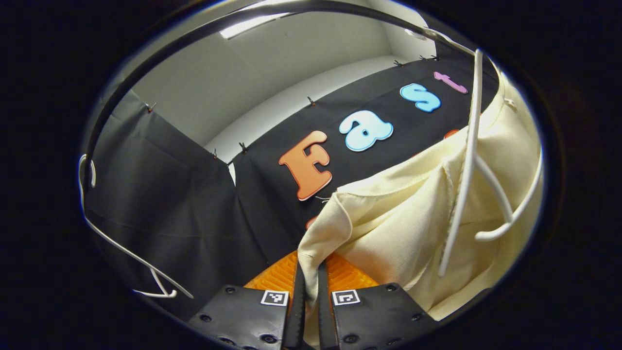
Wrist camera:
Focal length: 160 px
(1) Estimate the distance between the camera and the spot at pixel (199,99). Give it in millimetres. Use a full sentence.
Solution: The depth of the spot at pixel (199,99) is 1119 mm.
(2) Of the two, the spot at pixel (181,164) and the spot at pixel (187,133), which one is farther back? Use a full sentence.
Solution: Of the pair the spot at pixel (181,164) and the spot at pixel (187,133), the one farther out is the spot at pixel (187,133).
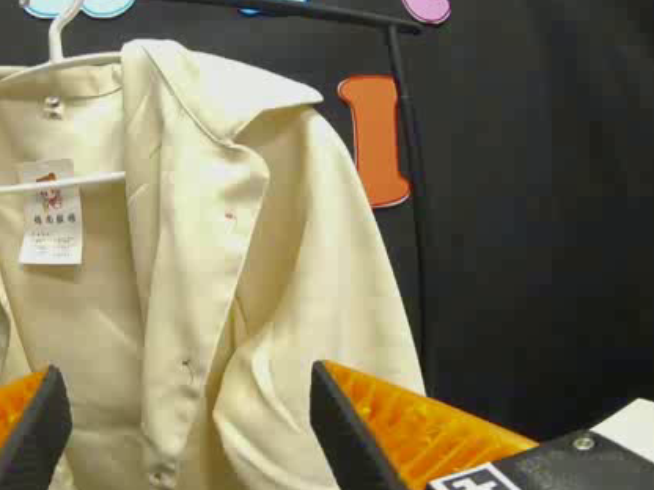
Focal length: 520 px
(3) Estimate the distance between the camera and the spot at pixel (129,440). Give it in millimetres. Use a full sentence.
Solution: The depth of the spot at pixel (129,440) is 412 mm.
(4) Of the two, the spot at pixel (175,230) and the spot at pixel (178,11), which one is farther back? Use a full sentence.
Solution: Of the pair the spot at pixel (175,230) and the spot at pixel (178,11), the one farther out is the spot at pixel (178,11).
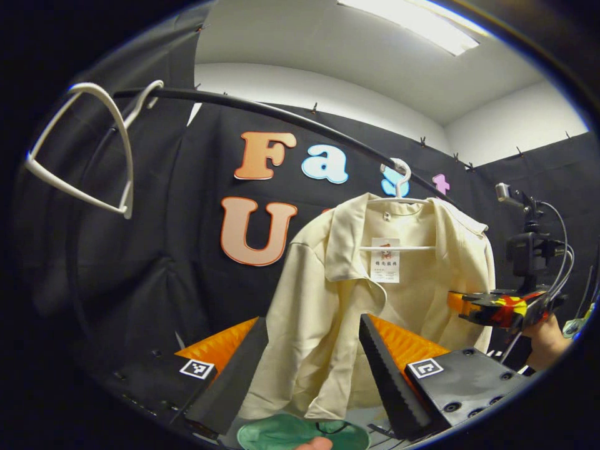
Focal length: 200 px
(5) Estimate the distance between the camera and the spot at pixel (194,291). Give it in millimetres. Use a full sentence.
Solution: The depth of the spot at pixel (194,291) is 753 mm.
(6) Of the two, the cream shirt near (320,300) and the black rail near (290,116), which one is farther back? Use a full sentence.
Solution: Of the pair the cream shirt near (320,300) and the black rail near (290,116), the one farther out is the cream shirt.
